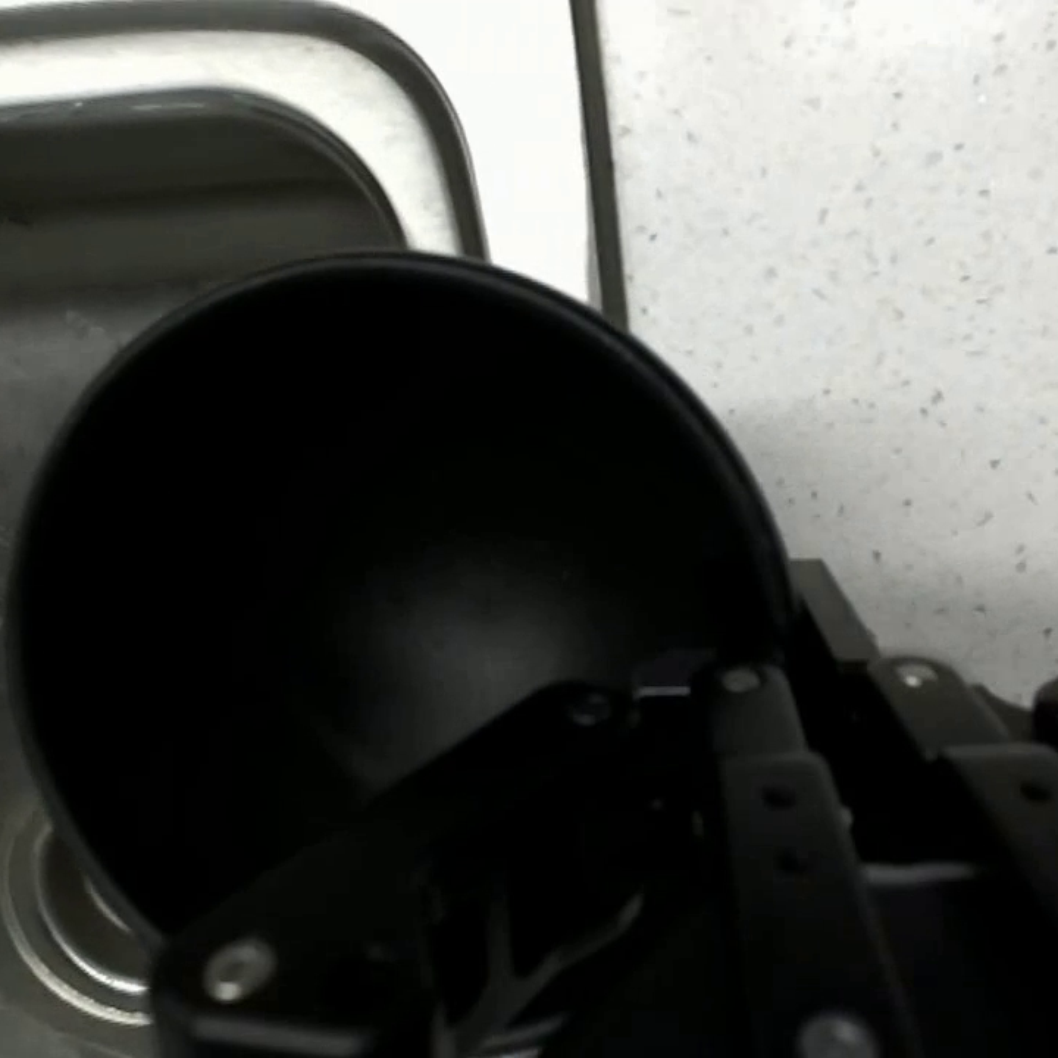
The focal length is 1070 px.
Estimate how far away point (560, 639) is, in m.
0.208
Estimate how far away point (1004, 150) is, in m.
0.250
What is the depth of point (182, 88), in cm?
26.9
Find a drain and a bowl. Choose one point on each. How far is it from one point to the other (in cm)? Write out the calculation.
Drain: pixel (75, 927), depth ~ 46.7 cm
Bowl: pixel (354, 487), depth ~ 20.1 cm
Offset across the image ~ 25.4 cm
Depth offset = 46.7 - 20.1 = 26.6 cm
Distance = sqrt(offset across the image**2 + depth offset**2) = sqrt(25.4**2 + 26.6**2) = 36.8 cm
